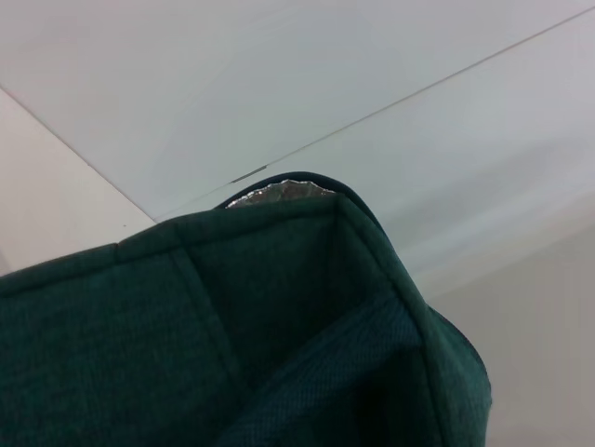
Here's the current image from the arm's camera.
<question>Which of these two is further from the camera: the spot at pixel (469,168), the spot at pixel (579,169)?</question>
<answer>the spot at pixel (579,169)</answer>
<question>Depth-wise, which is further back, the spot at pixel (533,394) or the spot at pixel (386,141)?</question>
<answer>the spot at pixel (533,394)</answer>
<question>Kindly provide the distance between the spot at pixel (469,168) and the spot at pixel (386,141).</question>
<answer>227 mm</answer>
